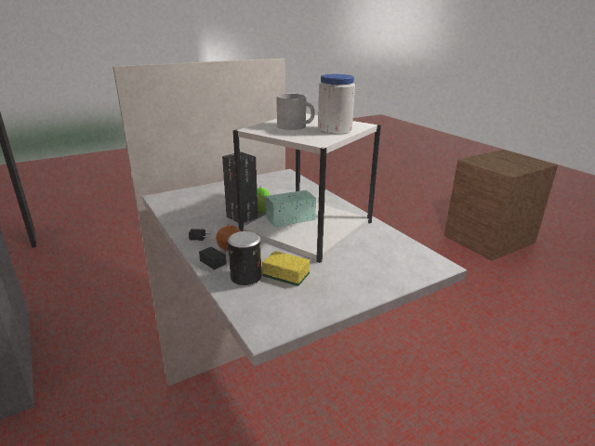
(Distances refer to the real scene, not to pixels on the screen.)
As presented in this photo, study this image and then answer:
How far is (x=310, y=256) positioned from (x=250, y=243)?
0.22 metres

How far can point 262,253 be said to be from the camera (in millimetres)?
1137

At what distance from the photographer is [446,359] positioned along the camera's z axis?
2.11 metres

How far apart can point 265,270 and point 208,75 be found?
0.82 meters

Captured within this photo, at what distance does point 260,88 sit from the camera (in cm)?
161.4

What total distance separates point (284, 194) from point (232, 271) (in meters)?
0.36

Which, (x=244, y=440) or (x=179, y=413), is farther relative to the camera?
(x=179, y=413)

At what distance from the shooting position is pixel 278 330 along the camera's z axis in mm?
862

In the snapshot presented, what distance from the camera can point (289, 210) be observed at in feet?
4.06

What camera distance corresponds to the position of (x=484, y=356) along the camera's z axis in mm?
2127

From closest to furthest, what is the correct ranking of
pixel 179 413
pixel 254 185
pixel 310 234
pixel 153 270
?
1. pixel 310 234
2. pixel 254 185
3. pixel 153 270
4. pixel 179 413

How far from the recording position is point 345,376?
1999 millimetres

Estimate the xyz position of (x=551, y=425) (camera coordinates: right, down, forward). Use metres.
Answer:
(1.053, 0.837, 1.774)

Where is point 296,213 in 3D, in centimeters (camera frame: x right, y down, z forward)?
(-0.4, -2.8, 124.9)

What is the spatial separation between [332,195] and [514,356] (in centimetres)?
137.4

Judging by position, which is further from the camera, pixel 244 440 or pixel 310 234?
pixel 244 440

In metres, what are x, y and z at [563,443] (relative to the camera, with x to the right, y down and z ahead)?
(1.056, 0.875, 1.698)

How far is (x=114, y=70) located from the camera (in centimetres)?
133.9

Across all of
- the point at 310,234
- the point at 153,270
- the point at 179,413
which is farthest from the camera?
the point at 179,413

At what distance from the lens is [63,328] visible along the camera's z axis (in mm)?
2283

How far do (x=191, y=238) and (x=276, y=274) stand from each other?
12.21 inches

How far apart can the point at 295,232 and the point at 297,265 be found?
0.702ft
